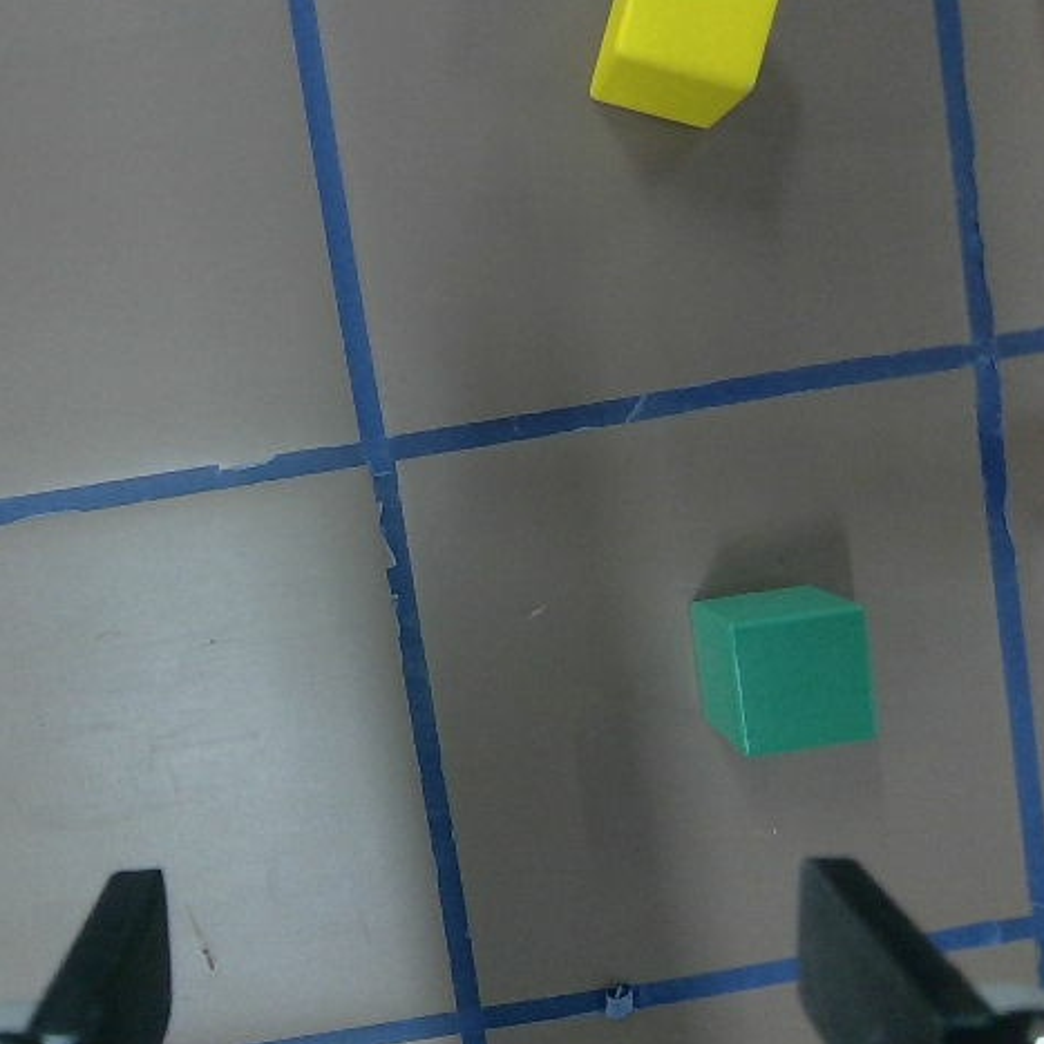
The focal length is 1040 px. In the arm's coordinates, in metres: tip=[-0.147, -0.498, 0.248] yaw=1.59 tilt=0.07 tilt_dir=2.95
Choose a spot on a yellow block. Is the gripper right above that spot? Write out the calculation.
Yellow block: pixel (685, 43)
Going straight down, the gripper lands at: (422, 635)
Gap right in the image ≈ 0.090 m
Gap up in the image ≈ 0.205 m
Image right, in the arm's axes = (cos(yaw), sin(yaw)) = (cos(1.59), sin(1.59)) = (-0.019, 1.000)
Image up, in the arm's axes = (-sin(yaw), cos(yaw)) = (-1.000, -0.019)
Move = gap right × image right + gap up × image up = 0.090 × (-0.019, 1.000) + 0.205 × (-1.000, -0.019) = (-0.207, 0.086) m
New position = tip + move = (-0.147, -0.498) + (-0.207, 0.086) = (-0.354, -0.412) m
Distance to move = √((-0.207)² + 0.086²) = 0.224 m
Lined up (within 0.02 m)? 0.224 ≥ 0.02, so no
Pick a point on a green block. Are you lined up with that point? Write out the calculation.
Green block: pixel (785, 671)
Going straight down, the gripper lands at: (422, 635)
Gap right in the image ≈ 0.124 m
Gap up in the image ≈ -0.007 m
Image right, in the arm's axes = (cos(yaw), sin(yaw)) = (cos(1.59), sin(1.59)) = (-0.019, 1.000)
Image up, in the arm's axes = (-sin(yaw), cos(yaw)) = (-1.000, -0.019)
Move = gap right × image right + gap up × image up = 0.124 × (-0.019, 1.000) + (-0.007) × (-1.000, -0.019) = (0.005, 0.124) m
New position = tip + move = (-0.147, -0.498) + (0.005, 0.124) = (-0.142, -0.374) m
Distance to move = √(0.005² + 0.124²) = 0.124 m
Lined up (within 0.02 m)? 0.124 ≥ 0.02, so no
